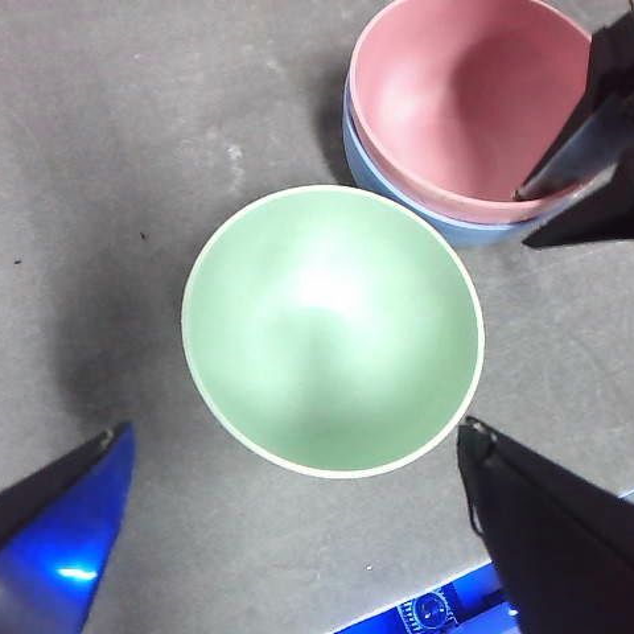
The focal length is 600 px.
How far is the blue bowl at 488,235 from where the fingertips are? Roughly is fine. Something like 24 cm.
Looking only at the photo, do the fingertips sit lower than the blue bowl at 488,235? Yes.
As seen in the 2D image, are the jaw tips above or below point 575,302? The jaw tips appear below point 575,302 in the 2D image.
